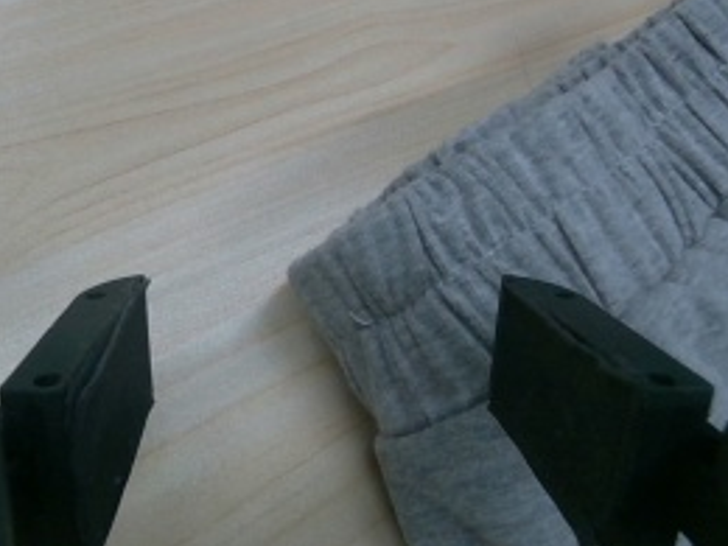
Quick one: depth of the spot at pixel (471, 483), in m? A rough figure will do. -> 0.12 metres.
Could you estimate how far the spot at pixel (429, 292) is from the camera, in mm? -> 125 millimetres.
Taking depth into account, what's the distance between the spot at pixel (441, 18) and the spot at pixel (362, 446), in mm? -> 140 millimetres.
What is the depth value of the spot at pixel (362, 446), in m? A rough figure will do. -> 0.15 metres.
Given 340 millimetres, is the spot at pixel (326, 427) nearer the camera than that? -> Yep.
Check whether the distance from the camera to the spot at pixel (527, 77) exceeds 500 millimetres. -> Nope.
